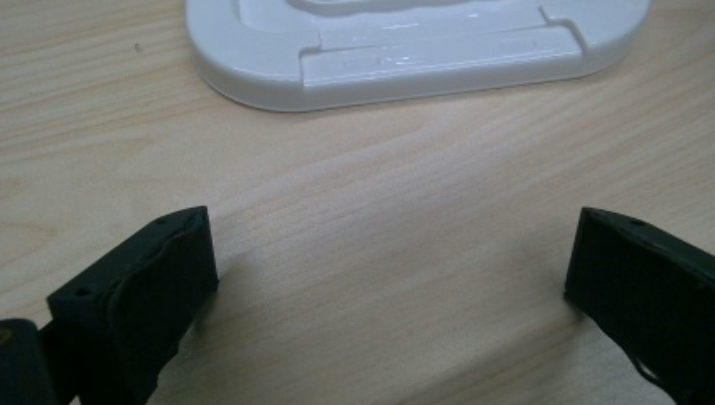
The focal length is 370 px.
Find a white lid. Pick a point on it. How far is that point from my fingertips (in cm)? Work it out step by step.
Where the fingertips would meet: at (390, 223), depth ≈ 11.2 cm
White lid: at (295, 54), depth ≈ 11.7 cm
Forward = object depth − fingertip depth = 11.7 − 11.2 = 0.5 cm
Right of the fingertips ≈ -3.0 cm
Down from the fingertips ≈ -5.4 cm
Distance = √(forward² + right² + down²) = √(0.5² + (-3.0)² + (-5.4)²) = 6.2 cm
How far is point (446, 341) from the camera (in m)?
0.090
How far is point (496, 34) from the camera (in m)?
0.123
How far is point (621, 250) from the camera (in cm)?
7.1
